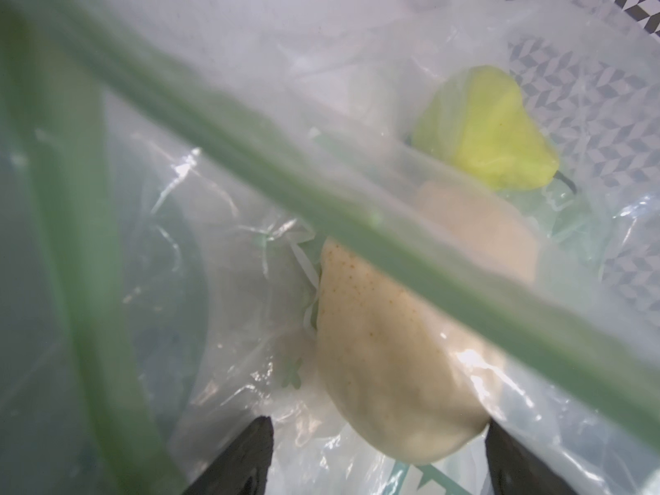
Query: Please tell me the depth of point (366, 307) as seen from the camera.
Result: approximately 8.4 cm
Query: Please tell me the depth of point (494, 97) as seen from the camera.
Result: approximately 15.8 cm
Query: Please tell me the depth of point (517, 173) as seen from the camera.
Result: approximately 15.8 cm
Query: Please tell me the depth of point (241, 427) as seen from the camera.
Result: approximately 9.9 cm
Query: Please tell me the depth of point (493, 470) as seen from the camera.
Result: approximately 7.6 cm
